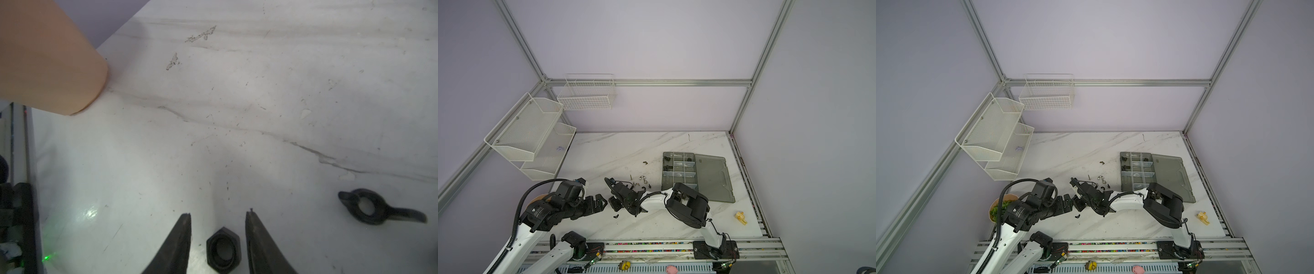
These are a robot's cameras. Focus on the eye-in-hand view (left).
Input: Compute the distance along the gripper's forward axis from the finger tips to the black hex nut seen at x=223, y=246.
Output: Counting only the direction the gripper points, the black hex nut seen at x=223, y=246 is ahead of the jaw tips by 0.008 m.
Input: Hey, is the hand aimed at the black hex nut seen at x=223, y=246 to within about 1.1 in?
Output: no
